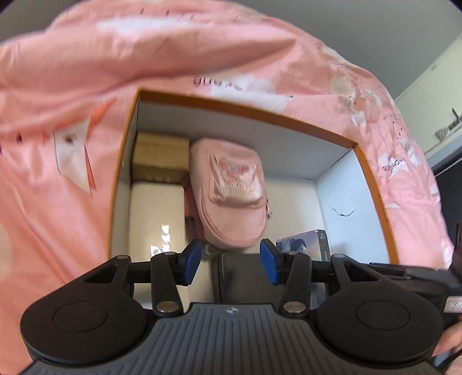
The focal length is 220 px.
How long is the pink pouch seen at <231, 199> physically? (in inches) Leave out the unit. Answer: 4.7
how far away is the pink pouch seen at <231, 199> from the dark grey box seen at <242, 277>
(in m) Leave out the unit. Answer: 0.080
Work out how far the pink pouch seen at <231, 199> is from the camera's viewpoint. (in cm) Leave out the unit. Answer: 21.4
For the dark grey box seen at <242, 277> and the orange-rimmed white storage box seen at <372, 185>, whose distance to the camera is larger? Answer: orange-rimmed white storage box
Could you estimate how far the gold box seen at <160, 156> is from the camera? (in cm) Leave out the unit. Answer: 20.4
